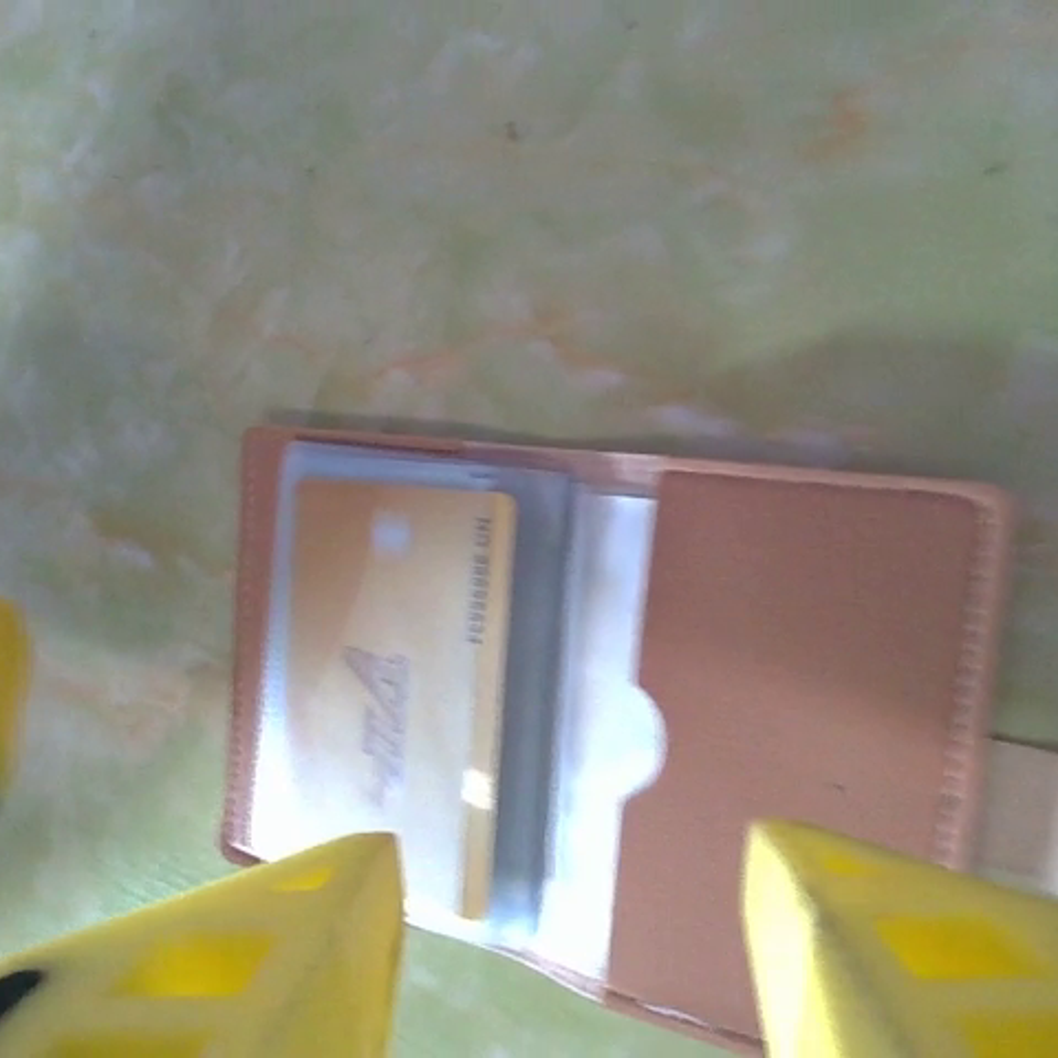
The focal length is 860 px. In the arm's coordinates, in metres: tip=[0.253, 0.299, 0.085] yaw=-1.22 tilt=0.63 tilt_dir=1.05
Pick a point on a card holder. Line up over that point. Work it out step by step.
Card holder: pixel (768, 638)
Where the gripper would land: (738, 738)
Error right in the image ≈ 0.006 m
Error up in the image ≈ 0.018 m
Image right, in the arm's axes = (cos(yaw), sin(yaw)) = (cos(-1.22), sin(-1.22)) = (0.344, -0.939)
Image up, in the arm's axes = (-sin(yaw), cos(yaw)) = (0.939, 0.344)
Move = error right * image right + error up * image up = 0.006 * (0.344, -0.939) + 0.018 * (0.939, 0.344) = (0.019, 0.001) m
New position = tip + move = (0.253, 0.299) + (0.019, 0.001) = (0.272, 0.300) m
Length of the move = sqrt(0.019^2 + 0.001^2) = 0.019 m
Already lined up (within 0.02 m)? 0.019 < 0.02, so yes
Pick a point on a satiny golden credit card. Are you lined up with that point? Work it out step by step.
Satiny golden credit card: pixel (402, 567)
Where the gripper would land: (738, 738)
Error right in the image ≈ -0.068 m
Error up in the image ≈ 0.032 m
Image right, in the arm's axes = (cos(yaw), sin(yaw)) = (cos(-1.22), sin(-1.22)) = (0.344, -0.939)
Image up, in the arm's axes = (-sin(yaw), cos(yaw)) = (0.939, 0.344)
Move = error right * image right + error up * image up = -0.068 * (0.344, -0.939) + 0.032 * (0.939, 0.344) = (0.007, 0.075) m
New position = tip + move = (0.253, 0.299) + (0.007, 0.075) = (0.260, 0.374) m
Length of the move = sqrt(0.007^2 + 0.075^2) = 0.075 m
Lined up (within 0.02 m)? 0.075 >= 0.02, so no
